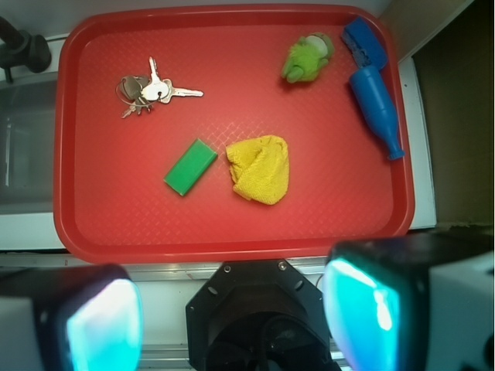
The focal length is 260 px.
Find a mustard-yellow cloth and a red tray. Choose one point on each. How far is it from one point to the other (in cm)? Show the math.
Mustard-yellow cloth: at (261, 167), depth ~ 27.2 cm
Red tray: at (233, 243), depth ~ 29.1 cm
Difference in the image plane ~ 9.0 cm
Depth difference = 29.1 - 27.2 = 1.9 cm
Distance = sqrt(difference in the image plane**2 + depth difference**2) = sqrt(9.0**2 + 1.9**2) = 9.2 cm
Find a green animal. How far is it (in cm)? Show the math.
Location: (307, 59)
Edge pixels: (291, 46), (321, 70)
Size in pixels = sqrt((321 - 291)**2 + (70 - 46)**2) = 38 px
True size ~ 4.3 cm
Depth = focal length * true size / size in pixels = 260 * 4.3 / 38 = 29.4 cm
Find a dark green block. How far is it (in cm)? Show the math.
Location: (191, 165)
Edge pixels: (173, 188), (208, 146)
Size in pixels = sqrt((208 - 173)**2 + (188 - 146)**2) = 55 px
True size ~ 6.2 cm
Depth = focal length * true size / size in pixels = 260 * 6.2 / 55 = 29.3 cm
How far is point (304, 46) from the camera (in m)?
0.28
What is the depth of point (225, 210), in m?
0.30
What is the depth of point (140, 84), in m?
0.30
